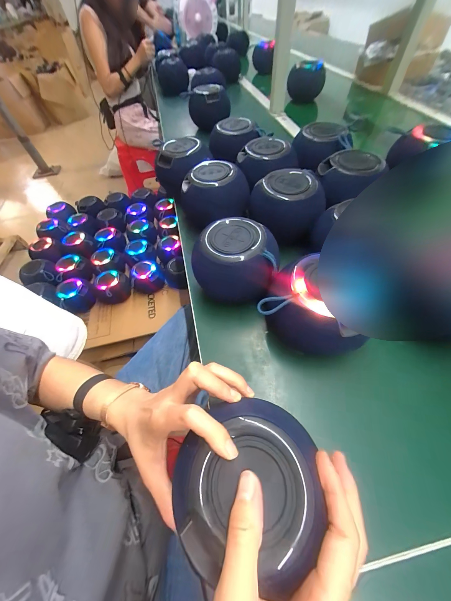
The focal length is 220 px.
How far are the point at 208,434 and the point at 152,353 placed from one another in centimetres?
40.9

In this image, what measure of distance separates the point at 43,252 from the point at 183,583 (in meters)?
1.133

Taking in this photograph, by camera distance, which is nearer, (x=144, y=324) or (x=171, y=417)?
(x=171, y=417)

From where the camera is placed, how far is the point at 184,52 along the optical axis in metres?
1.102

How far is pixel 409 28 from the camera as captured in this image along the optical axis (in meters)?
0.729

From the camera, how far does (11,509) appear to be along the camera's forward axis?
0.178 metres

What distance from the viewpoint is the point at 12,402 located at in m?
0.259

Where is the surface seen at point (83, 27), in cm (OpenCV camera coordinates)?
(-69.9, -134.2, 110.1)

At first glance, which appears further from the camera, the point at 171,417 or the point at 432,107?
the point at 432,107

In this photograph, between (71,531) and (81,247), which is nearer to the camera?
(71,531)

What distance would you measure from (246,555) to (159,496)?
108 mm

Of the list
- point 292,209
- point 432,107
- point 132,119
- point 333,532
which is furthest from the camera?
point 132,119

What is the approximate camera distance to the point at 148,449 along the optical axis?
226mm

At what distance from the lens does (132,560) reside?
263 millimetres

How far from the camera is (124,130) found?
1.362m

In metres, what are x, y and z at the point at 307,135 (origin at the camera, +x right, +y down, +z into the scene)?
(0.178, -0.360, 0.488)

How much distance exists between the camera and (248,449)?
17.9 cm

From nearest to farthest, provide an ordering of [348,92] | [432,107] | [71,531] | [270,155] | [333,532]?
[333,532], [71,531], [270,155], [432,107], [348,92]

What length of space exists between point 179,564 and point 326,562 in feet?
1.139

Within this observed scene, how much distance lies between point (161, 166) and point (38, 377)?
0.448 metres

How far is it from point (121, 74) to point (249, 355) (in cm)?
162.2

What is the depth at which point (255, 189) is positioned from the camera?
1.375ft

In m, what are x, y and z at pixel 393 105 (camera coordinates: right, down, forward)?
(0.611, -0.707, 0.813)
